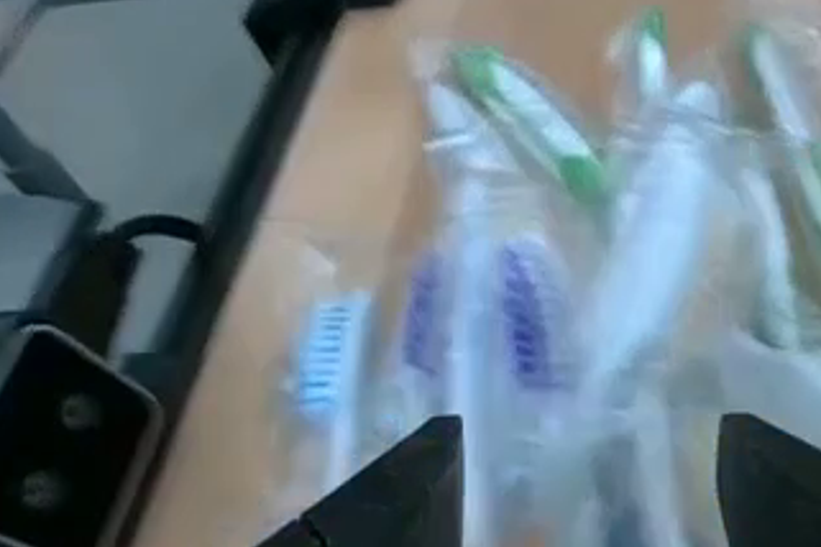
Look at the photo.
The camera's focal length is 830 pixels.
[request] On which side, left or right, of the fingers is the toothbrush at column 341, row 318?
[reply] It's left for the toothbrush at column 341, row 318.
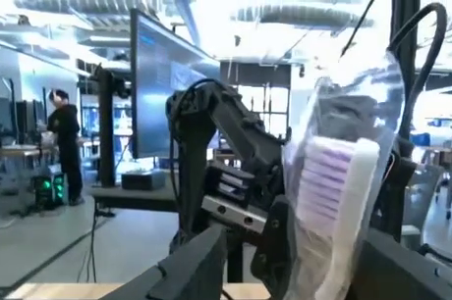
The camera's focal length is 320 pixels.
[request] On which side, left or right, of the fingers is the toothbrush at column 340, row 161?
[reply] It's right for the toothbrush at column 340, row 161.
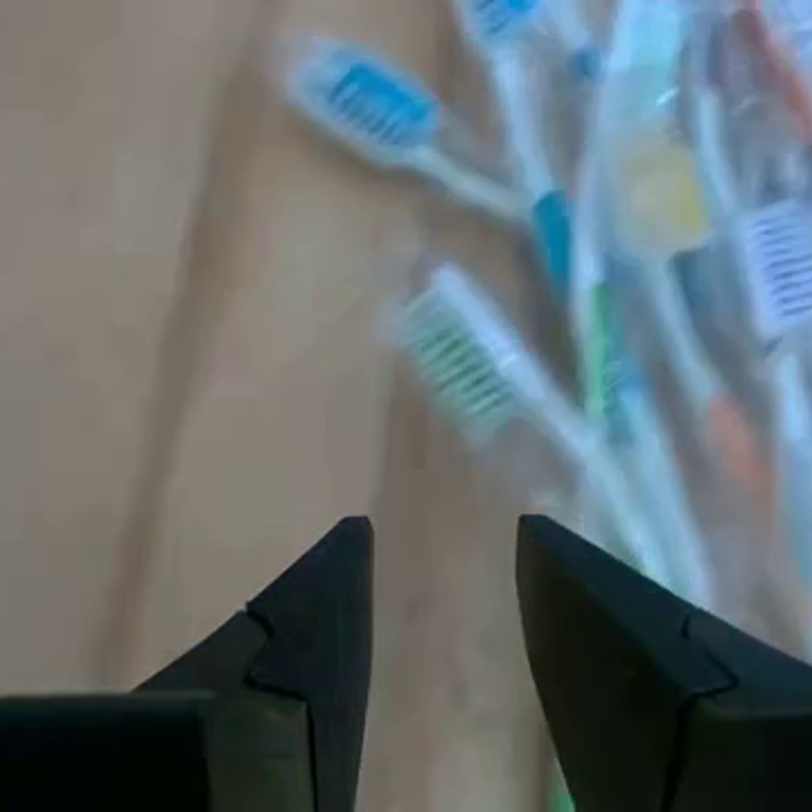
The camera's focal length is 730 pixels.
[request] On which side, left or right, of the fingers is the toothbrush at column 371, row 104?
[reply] It's left for the toothbrush at column 371, row 104.
